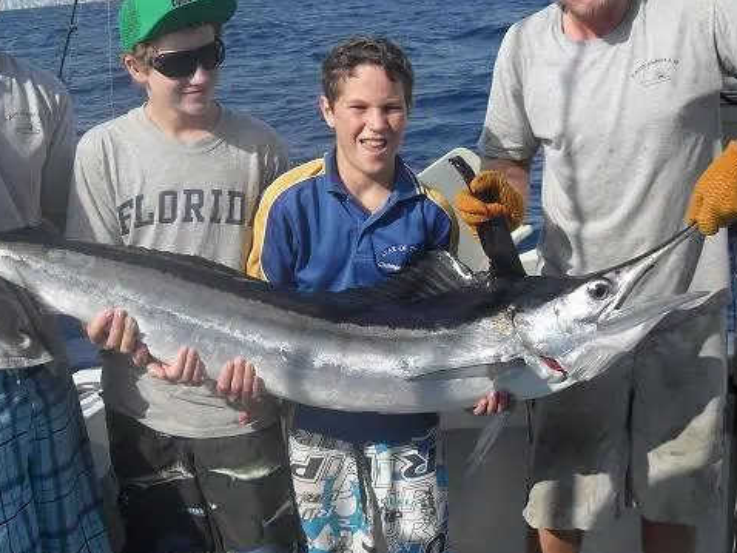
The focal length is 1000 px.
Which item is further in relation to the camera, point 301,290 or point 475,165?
point 475,165

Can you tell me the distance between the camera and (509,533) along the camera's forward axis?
3.42 m

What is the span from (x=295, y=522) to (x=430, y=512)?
37 cm

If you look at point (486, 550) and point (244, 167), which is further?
point (486, 550)

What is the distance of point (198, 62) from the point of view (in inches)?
100

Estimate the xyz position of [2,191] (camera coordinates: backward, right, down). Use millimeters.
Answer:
(-2451, -914, -211)

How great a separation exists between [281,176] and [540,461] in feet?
3.45

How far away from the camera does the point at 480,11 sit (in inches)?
1135

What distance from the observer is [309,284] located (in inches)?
101

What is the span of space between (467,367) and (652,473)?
674 millimetres

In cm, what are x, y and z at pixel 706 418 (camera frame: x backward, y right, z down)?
(-266, 88, 37)

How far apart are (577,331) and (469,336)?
256 millimetres

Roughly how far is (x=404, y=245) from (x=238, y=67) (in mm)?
16833

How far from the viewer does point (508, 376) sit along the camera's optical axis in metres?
2.42

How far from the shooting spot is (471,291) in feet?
8.20

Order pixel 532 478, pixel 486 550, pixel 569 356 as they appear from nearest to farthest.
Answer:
pixel 569 356 → pixel 532 478 → pixel 486 550

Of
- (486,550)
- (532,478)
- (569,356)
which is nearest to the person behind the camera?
(569,356)

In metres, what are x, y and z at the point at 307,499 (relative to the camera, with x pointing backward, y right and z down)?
(-2.56, -0.16, 0.56)

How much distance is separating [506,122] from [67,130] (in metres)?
1.20

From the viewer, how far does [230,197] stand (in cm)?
259

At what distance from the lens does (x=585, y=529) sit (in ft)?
9.03

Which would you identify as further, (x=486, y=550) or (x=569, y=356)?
(x=486, y=550)

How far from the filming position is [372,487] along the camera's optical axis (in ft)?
8.44
